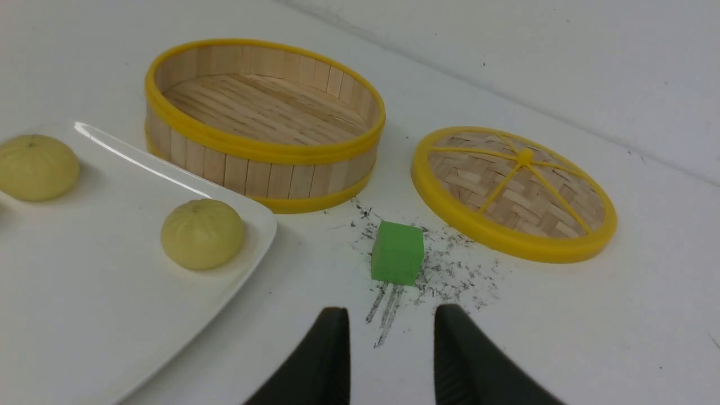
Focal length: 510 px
Input: Should a planner that only sees the left half of the picture be able to grasp the white plate located at column 106, row 307?
Output: yes
Input: Which direction of camera yaw, left or right, would take the white plate located at column 106, row 307 farther from the middle of the image?
Output: right
